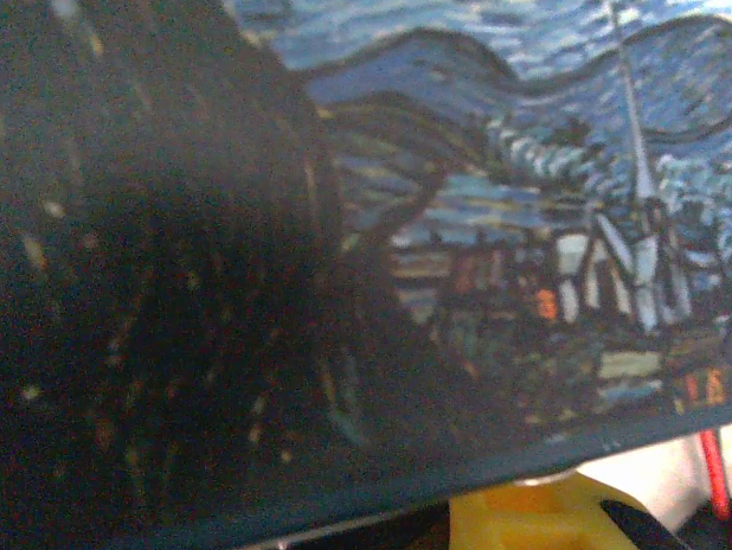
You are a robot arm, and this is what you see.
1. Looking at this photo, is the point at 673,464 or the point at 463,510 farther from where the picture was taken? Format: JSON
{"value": "point at 673,464"}
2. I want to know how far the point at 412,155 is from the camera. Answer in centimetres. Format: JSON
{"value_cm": 6.7}
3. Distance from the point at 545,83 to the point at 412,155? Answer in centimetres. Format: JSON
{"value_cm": 2.8}
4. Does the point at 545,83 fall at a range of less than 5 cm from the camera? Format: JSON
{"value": false}
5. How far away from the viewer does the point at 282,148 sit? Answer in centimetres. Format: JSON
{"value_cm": 6.3}
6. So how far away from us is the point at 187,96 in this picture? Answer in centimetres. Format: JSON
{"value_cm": 6.2}
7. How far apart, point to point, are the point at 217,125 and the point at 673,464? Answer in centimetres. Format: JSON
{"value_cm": 17.1}
